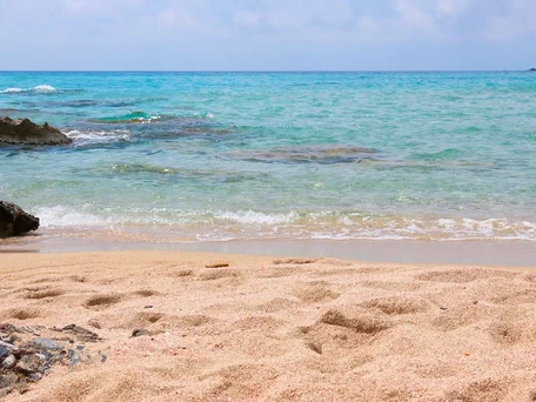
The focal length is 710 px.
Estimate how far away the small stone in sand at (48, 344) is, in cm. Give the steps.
Edges: (33, 340), (63, 346)
Real size ≈ 15.5 cm
Apparent size = sqrt((63 - 33)^2 + (346 - 340)^2) = 31 px
Depth = focal length * real size / apparent size = 710 * 15.5 / 31 = 355.0 cm
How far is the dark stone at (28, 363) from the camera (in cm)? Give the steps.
Edges: (14, 366), (46, 367)
Real size ≈ 15.3 cm
Apparent size = sqrt((46 - 14)^2 + (367 - 366)^2) = 32 px
Depth = focal length * real size / apparent size = 710 * 15.3 / 32 = 339.5 cm
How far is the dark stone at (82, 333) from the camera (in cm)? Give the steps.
Edges: (63, 326), (96, 341)
Real size ≈ 20.0 cm
Apparent size = sqrt((96 - 63)^2 + (341 - 326)^2) = 36 px
Depth = focal length * real size / apparent size = 710 * 20.0 / 36 = 394.4 cm
